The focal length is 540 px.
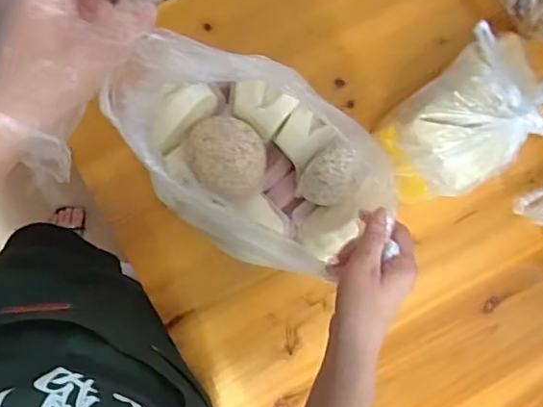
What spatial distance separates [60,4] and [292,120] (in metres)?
0.29

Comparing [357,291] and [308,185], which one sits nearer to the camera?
[357,291]

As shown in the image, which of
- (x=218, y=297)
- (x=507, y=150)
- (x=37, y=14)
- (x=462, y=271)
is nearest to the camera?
(x=37, y=14)

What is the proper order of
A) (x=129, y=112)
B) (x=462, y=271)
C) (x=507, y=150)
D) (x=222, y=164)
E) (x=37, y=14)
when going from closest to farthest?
(x=37, y=14) < (x=129, y=112) < (x=222, y=164) < (x=507, y=150) < (x=462, y=271)

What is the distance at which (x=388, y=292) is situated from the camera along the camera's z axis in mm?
443

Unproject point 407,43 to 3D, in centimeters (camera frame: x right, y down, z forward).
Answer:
(15.9, -18.8, 66.5)

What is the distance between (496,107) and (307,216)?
21.9 cm

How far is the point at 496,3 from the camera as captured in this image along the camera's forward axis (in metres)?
0.68

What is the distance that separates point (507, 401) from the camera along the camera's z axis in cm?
72.8

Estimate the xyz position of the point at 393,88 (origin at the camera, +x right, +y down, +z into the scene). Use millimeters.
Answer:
(142, -135, 658)

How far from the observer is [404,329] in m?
0.71

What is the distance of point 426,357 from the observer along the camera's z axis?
2.333ft

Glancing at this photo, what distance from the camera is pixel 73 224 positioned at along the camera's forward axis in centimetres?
131.4

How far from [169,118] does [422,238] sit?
0.36 metres

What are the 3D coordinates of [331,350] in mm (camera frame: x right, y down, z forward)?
(50, 125, 457)

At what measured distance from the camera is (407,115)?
1.951 feet

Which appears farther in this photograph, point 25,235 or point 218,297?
point 25,235

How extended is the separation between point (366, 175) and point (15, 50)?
336 millimetres

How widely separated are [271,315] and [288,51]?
31.5 cm

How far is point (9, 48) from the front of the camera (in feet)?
1.05

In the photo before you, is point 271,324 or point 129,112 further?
point 271,324

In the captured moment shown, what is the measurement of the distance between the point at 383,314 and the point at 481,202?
324mm

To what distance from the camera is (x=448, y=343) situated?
710mm
